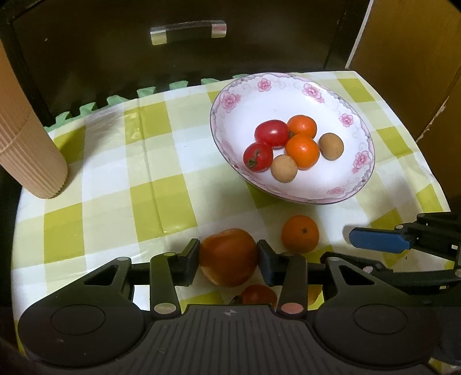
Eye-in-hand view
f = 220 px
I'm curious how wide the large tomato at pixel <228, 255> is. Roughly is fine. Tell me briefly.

It measures about 38 mm.

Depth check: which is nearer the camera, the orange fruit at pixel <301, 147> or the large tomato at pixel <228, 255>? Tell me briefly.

Looks like the large tomato.

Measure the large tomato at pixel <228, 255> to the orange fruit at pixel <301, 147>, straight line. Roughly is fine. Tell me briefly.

Around 123 mm, point to point.

